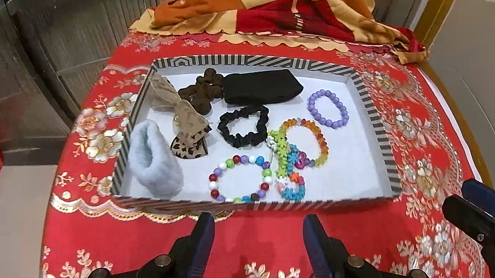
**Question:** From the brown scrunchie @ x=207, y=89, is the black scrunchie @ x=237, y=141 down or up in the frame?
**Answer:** down

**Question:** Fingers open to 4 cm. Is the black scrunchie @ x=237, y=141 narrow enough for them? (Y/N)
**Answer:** N

